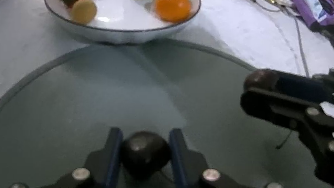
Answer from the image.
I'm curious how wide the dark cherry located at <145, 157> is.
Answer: 0.026 m
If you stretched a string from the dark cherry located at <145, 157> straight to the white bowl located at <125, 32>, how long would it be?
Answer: 0.102 m
